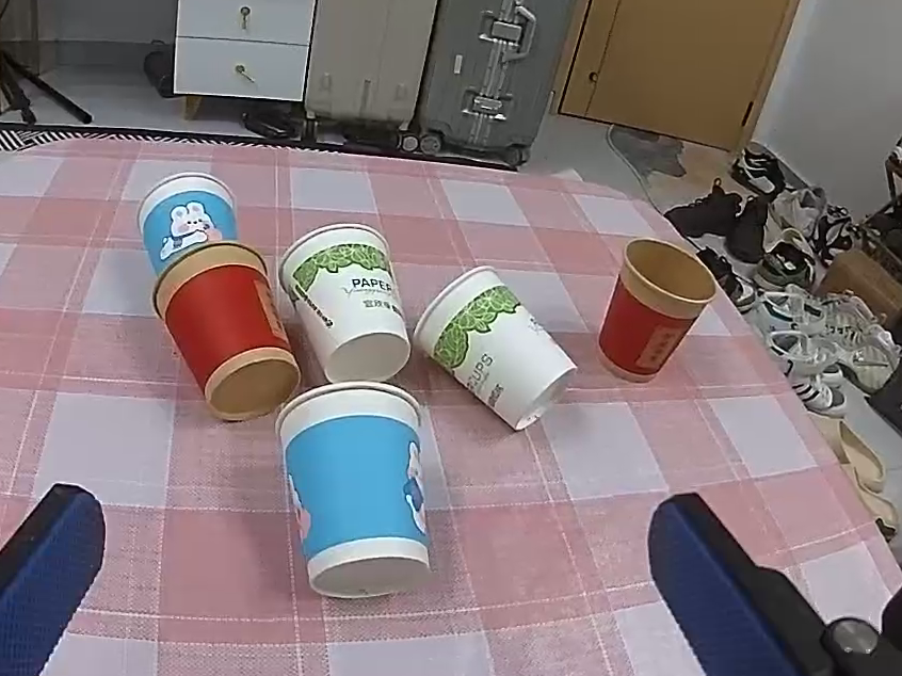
Question: Is the red cup over 4.1cm wide? Write 1 for yes and 0 for no.
Answer: 1

Question: Must the red cup go left or right to be in the horizontal centre of the picture?
Answer: Right

